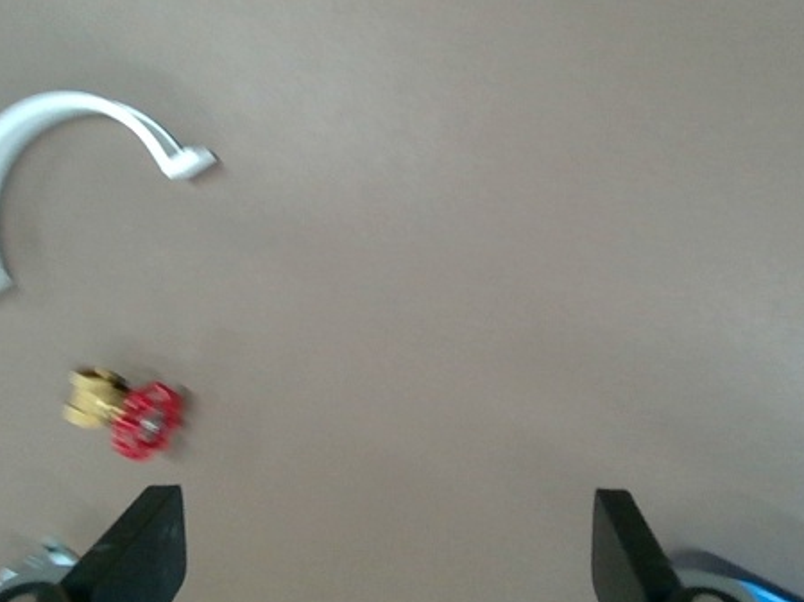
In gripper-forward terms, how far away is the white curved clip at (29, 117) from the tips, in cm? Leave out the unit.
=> 31.2
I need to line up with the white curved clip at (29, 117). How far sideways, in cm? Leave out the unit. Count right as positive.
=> -26.1
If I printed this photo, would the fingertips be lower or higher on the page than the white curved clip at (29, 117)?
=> lower
